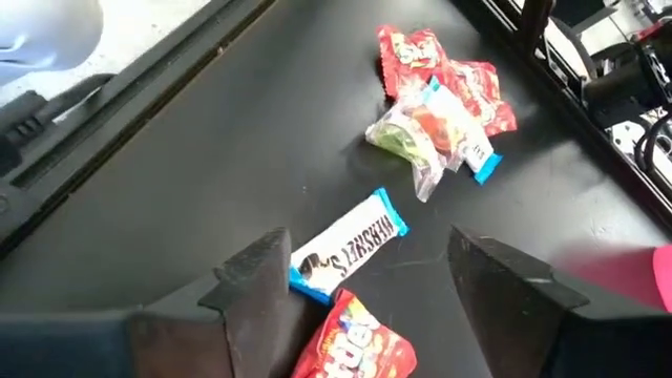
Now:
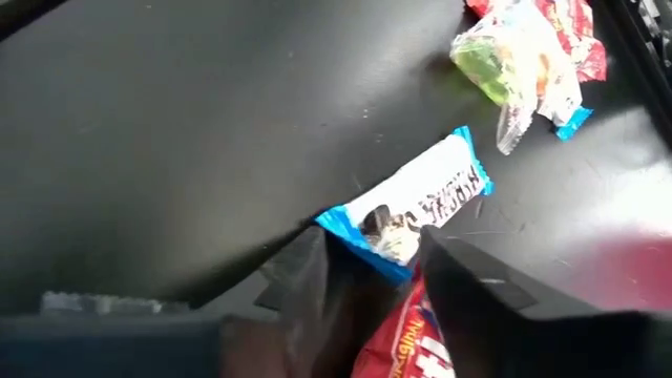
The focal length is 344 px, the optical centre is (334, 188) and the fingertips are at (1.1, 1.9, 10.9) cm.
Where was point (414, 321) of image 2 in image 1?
[333, 328]
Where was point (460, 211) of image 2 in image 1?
[380, 250]
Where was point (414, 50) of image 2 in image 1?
[343, 136]
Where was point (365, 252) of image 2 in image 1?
[300, 286]
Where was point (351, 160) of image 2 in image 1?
[295, 223]
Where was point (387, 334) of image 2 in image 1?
[318, 334]
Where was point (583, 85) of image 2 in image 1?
[494, 137]
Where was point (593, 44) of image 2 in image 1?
[499, 105]
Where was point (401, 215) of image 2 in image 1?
[328, 259]
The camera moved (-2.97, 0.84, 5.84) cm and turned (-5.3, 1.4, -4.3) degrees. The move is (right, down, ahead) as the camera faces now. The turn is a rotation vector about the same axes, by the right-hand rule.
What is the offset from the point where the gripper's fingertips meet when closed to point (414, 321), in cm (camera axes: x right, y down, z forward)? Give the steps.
In image 1: (333, 328)
Lens distortion: small
With the camera's turn undone = (333, 328) rotated by (5.3, -1.4, 4.3) degrees = (316, 292)
Parallax in x = 316 − 414 = -98 px
Pixels from centre = 316 − 334 = -18 px
Depth = (focal length × move right − pixels from centre × move ahead) ÷ parallax = (344 × (-2.97) − (-18) × 5.84) ÷ (-98) = (-1021.68 − (-105.12)) ÷ (-98) = -916.56 ÷ (-98) = 9.4 cm
Right of the camera = (x − centre x) × depth ÷ focal length = (414 − 334) × 9.4 ÷ 344 = 2.2 cm
Down from the camera = (y − centre y) × depth ÷ focal length = (321 − 188) × 9.4 ÷ 344 = 3.6 cm
From the fingertips = (right, down, depth) − fingertips = (2.2, 3.6, 9.4) − (1.1, 1.9, 10.9) = (1.1, 1.7, -1.5) cm
Between the fingers? maybe
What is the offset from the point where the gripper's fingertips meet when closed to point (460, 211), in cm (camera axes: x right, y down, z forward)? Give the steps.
In image 1: (380, 250)
Lens distortion: small
With the camera's turn undone = (380, 250) rotated by (5.3, -1.4, 4.3) degrees = (367, 220)
Parallax in x = 367 − 460 = -93 px
Pixels from centre = 367 − 334 = 33 px
Depth = (focal length × move right − pixels from centre × move ahead) ÷ parallax = (344 × (-2.97) − 33 × 5.84) ÷ (-93) = (-1021.68 − 192.72) ÷ (-93) = -1214.4 ÷ (-93) = 13.1 cm
Right of the camera = (x − centre x) × depth ÷ focal length = (460 − 334) × 13.1 ÷ 344 = 4.8 cm
Down from the camera = (y − centre y) × depth ÷ focal length = (211 − 188) × 13.1 ÷ 344 = 0.9 cm
From the fingertips = (right, down, depth) − fingertips = (4.8, 0.9, 13.1) − (1.1, 1.9, 10.9) = (3.7, -1.0, 2.2) cm
Between the fingers? no
